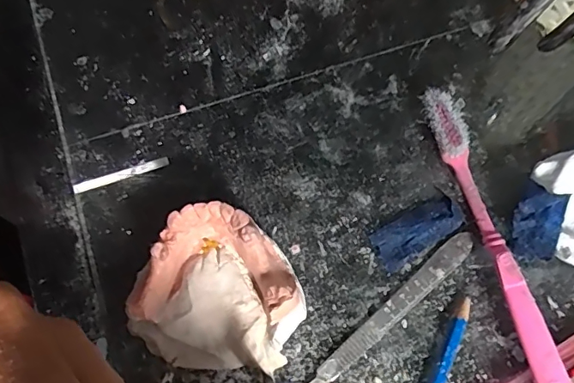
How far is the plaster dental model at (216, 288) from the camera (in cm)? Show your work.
Edges: (125, 307), (307, 307)
Real span ≈ 8.3 cm
Span in pixels = 307 − 125 = 182 px
Focal length ≈ 500 px
Distance from the camera = focal length × real span / span in pixels = 500 × 8.3 / 182 = 22.8 cm
